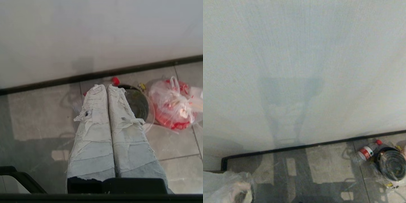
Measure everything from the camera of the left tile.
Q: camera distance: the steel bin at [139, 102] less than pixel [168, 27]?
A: no
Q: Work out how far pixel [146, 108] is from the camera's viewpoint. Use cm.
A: 66.8
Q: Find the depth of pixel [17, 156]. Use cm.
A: 68.3
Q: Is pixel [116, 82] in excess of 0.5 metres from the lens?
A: yes
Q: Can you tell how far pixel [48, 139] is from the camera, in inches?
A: 27.7
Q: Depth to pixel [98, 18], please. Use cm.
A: 44.8
